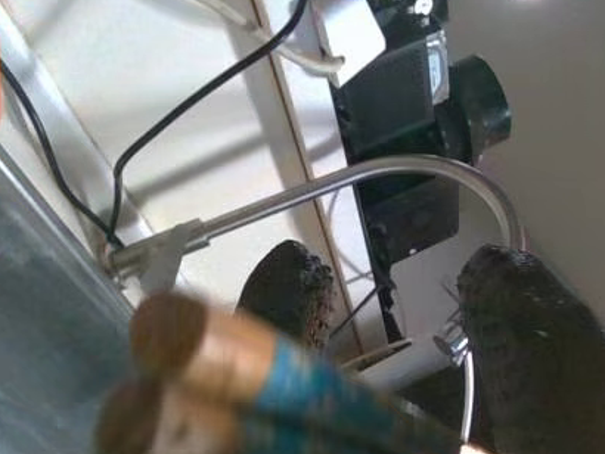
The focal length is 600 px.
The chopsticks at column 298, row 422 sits 70 millimeters from the camera.
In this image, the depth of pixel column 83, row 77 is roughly 458 millimeters.
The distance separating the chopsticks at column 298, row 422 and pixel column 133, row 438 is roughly 18 millimeters.
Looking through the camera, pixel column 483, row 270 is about 88 millimeters away.
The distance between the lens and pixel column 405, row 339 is 802 millimeters.
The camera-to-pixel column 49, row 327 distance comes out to 469 millimeters.
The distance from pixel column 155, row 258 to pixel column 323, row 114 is 186 millimeters.
